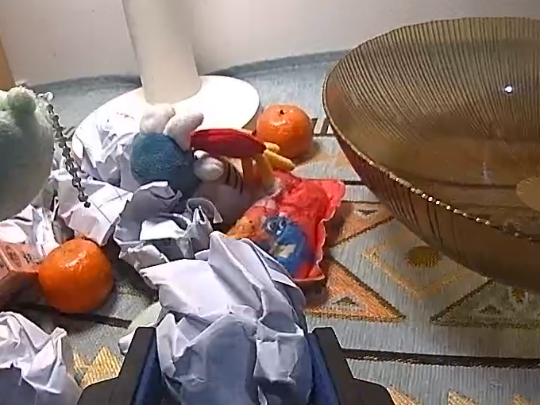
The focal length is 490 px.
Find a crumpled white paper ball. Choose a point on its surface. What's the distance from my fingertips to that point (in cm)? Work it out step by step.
Where the fingertips would meet: at (232, 351), depth ≈ 12.9 cm
Crumpled white paper ball: at (232, 337), depth ≈ 10.1 cm
Forward = object depth - fingertip depth = 10.1 - 12.9 = -2.8 cm
Right of the fingertips ≈ 0.0 cm
Down from the fingertips ≈ -1.1 cm
Total distance = √(forward² + right² + down²) = √((-2.8)² + 0.0² + (-1.1)²) = 3.0 cm
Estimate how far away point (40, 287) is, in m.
0.241
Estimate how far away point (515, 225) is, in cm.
24.5
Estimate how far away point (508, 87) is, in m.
0.315
